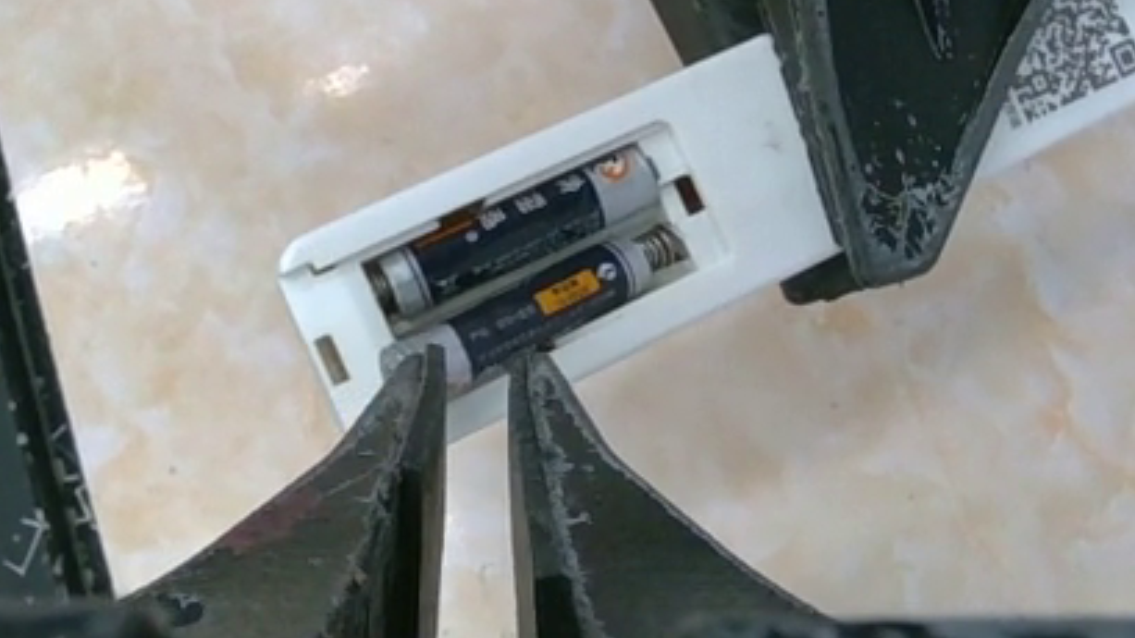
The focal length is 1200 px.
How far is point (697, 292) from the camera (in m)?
0.177
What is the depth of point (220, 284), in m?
0.339
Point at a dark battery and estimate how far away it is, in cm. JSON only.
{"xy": [600, 195], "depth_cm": 17.5}
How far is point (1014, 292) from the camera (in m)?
0.330
